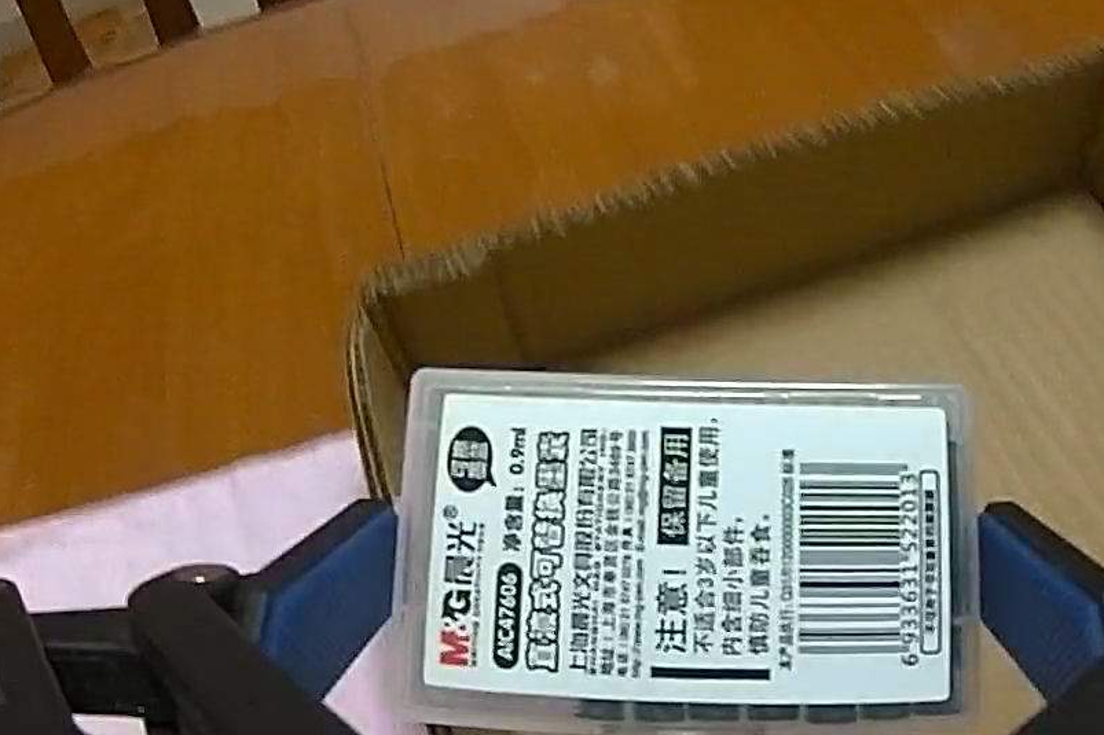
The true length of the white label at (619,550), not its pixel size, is 0.073 metres.
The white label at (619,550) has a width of 0.043 metres.
